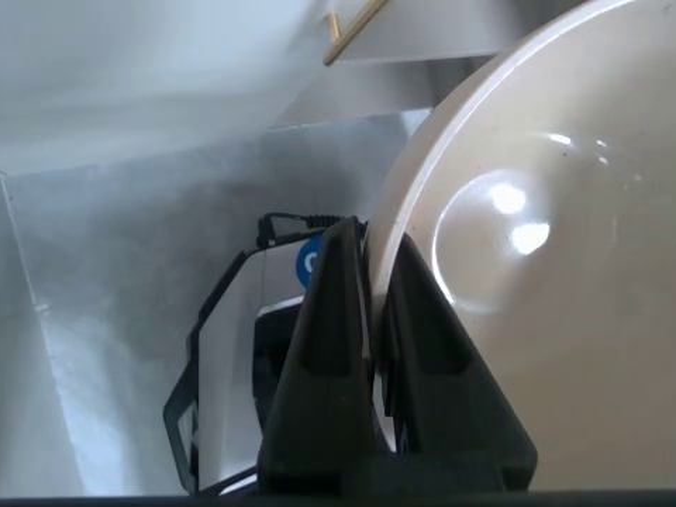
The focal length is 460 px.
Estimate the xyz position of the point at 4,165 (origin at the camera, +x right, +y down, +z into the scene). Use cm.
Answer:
(-46.5, -12.3, 62.4)

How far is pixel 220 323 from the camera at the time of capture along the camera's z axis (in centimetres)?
64.1

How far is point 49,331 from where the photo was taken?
28.90 inches

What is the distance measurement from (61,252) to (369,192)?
58.5 cm

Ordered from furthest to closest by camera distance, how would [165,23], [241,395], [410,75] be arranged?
1. [410,75]
2. [241,395]
3. [165,23]

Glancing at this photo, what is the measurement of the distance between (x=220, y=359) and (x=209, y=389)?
1.80 inches

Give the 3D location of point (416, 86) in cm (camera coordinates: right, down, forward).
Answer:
(16.0, -34.5, 94.7)

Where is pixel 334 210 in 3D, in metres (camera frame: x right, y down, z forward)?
(-0.009, -0.088, 0.943)

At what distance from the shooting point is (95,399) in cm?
77.9

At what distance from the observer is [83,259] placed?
0.747m

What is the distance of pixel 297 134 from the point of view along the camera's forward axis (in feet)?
2.938

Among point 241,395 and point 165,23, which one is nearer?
point 165,23

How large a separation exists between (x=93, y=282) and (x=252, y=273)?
1.001 ft

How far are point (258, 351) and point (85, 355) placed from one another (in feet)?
1.128

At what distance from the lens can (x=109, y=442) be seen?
0.798 metres

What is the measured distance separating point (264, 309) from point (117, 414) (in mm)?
389

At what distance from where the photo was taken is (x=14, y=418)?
58.2 cm

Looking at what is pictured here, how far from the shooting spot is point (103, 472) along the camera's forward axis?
798 millimetres

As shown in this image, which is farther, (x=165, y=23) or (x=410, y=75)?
(x=410, y=75)

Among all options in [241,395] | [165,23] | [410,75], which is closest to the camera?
[165,23]

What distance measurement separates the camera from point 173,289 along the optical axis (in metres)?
0.812

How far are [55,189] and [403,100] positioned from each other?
2.168 feet
